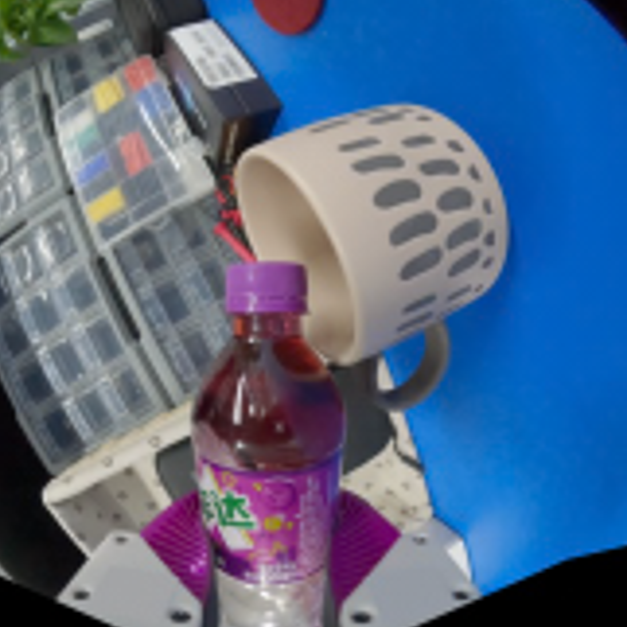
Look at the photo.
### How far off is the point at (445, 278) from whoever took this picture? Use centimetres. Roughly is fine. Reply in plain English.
12 cm or so.

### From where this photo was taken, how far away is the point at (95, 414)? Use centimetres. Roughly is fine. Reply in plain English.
Somewhere near 30 cm.

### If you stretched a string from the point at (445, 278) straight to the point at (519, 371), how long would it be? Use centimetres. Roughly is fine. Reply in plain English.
The distance is about 9 cm.

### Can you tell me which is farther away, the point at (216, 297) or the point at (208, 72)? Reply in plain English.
My answer is the point at (216, 297).

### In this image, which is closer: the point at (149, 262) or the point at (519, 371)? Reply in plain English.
The point at (519, 371) sits closer.

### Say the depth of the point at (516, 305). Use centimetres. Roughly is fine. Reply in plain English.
Around 15 cm.

